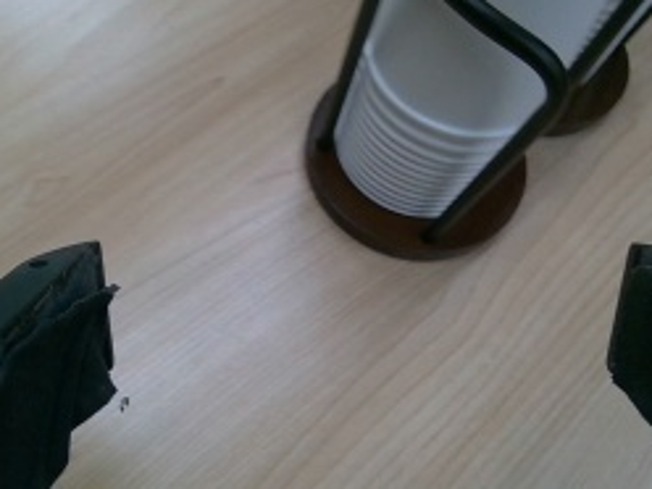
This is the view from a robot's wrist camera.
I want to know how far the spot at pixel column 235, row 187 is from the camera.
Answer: 0.267 metres
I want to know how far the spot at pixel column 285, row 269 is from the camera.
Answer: 0.254 metres
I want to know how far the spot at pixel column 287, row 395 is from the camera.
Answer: 0.231 metres
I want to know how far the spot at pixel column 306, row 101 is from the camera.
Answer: 0.294 metres
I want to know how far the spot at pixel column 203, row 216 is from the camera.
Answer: 0.259 metres
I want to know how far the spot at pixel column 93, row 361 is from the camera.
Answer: 0.086 metres
